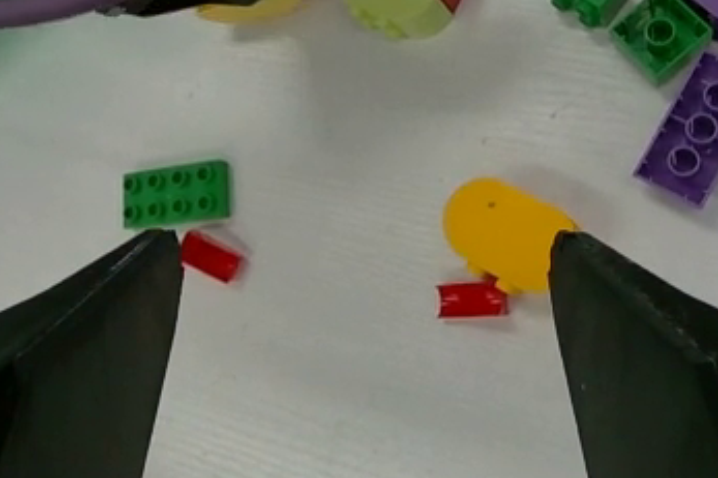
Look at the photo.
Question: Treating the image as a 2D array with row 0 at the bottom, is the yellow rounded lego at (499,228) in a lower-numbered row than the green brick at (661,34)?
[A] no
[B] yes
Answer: [B]

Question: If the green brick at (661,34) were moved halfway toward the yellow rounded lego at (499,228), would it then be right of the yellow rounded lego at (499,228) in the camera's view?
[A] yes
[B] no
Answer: [A]

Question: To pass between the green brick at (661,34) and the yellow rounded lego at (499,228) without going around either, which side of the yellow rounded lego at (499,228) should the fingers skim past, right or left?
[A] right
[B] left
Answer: [A]

